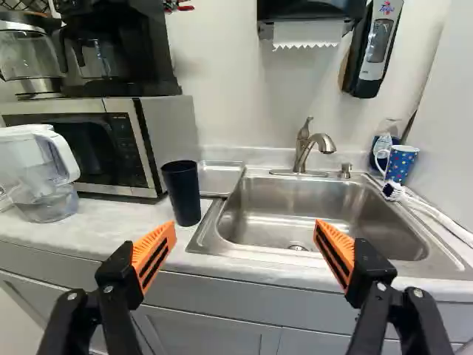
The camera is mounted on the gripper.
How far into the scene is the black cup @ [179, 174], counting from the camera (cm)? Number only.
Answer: 41.5
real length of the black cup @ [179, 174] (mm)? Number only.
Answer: 181
